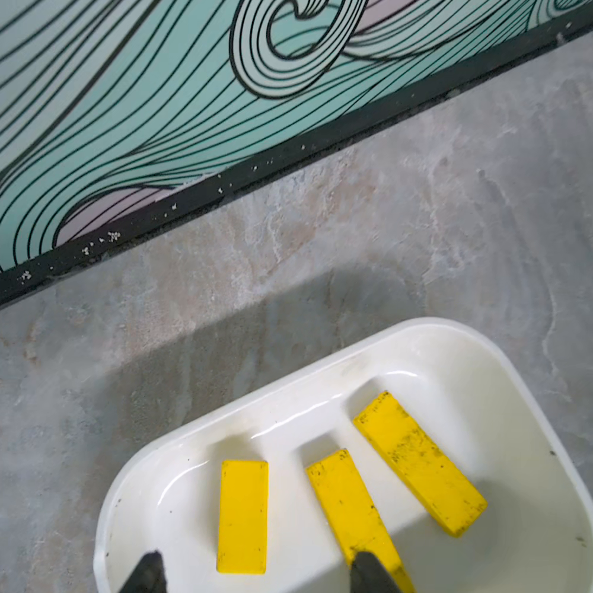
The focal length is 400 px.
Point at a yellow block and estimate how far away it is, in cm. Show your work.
Location: (412, 455)
Opposite edges: (402, 480), (439, 448)
Size in the image = √((439 − 402)² + (480 − 448)²) = 49 px
True size ≈ 3.2 cm
Depth = focal length × true size / size in the image = 400 × 3.2 / 49 = 26.1 cm
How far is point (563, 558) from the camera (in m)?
0.213
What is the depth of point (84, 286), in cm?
30.2
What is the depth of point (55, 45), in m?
0.219
